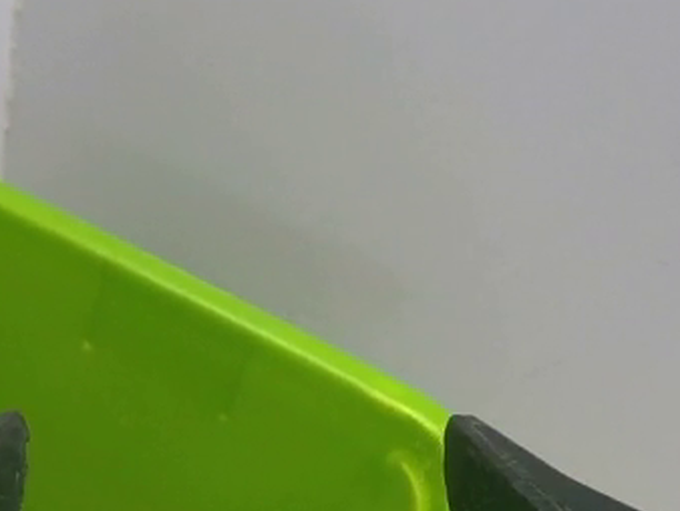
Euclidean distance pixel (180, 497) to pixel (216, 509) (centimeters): 2
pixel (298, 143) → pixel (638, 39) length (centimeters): 16
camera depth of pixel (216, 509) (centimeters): 37
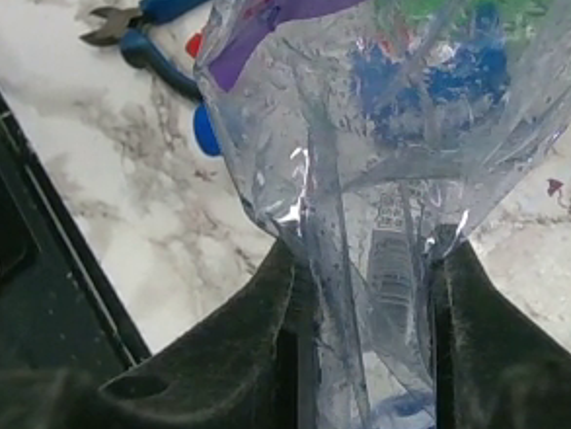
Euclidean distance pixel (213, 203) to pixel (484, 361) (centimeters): 37
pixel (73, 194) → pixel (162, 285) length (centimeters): 10
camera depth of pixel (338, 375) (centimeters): 12
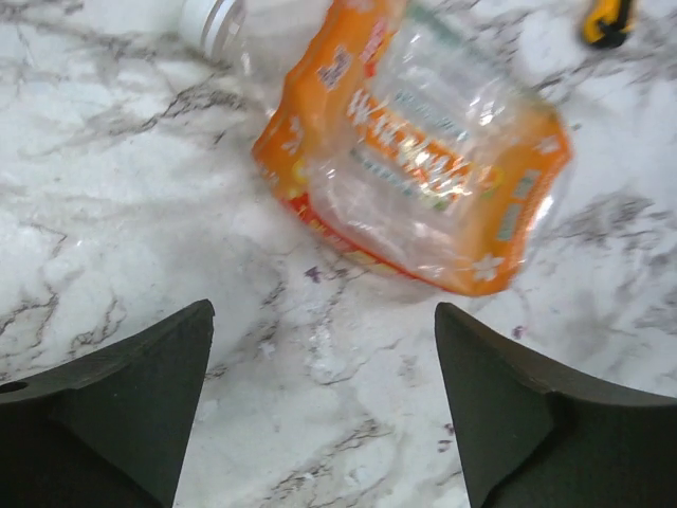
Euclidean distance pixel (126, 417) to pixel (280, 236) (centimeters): 14
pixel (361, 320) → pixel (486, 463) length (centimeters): 14
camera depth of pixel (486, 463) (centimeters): 10
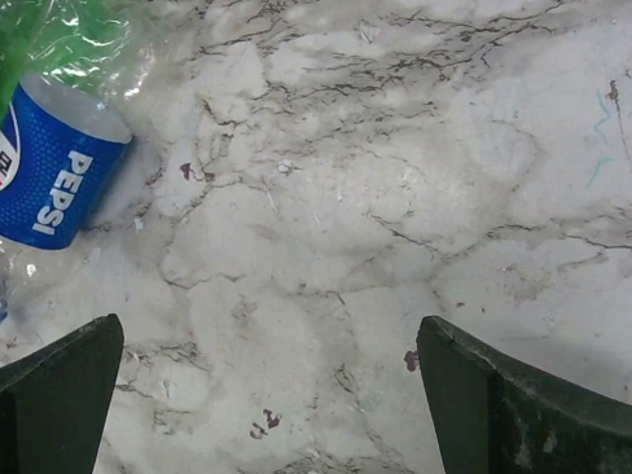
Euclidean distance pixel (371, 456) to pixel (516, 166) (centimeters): 13
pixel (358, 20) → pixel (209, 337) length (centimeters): 17
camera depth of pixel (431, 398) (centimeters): 14
